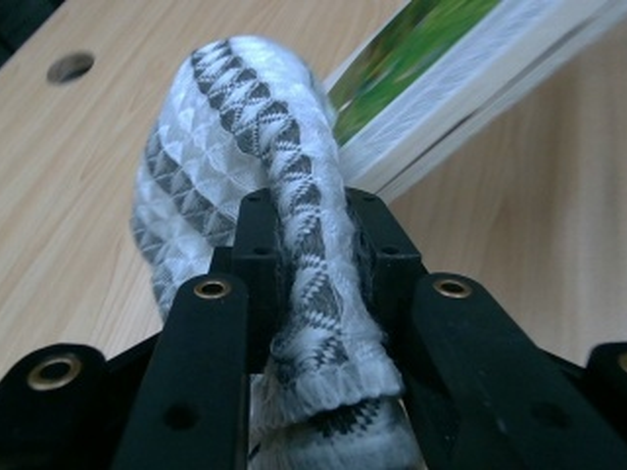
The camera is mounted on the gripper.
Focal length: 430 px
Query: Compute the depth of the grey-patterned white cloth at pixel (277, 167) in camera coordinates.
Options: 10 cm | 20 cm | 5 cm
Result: 10 cm
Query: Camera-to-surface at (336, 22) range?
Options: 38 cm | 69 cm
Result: 38 cm
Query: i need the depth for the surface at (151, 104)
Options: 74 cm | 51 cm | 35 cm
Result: 35 cm
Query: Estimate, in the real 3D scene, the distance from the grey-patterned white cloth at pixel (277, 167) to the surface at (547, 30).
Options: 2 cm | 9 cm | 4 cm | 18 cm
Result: 9 cm
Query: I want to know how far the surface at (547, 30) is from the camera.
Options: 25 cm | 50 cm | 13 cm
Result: 13 cm
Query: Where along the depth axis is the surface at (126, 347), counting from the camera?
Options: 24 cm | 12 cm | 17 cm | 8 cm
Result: 24 cm
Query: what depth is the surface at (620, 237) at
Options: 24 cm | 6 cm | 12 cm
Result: 24 cm
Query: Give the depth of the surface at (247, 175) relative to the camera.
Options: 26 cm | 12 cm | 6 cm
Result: 12 cm
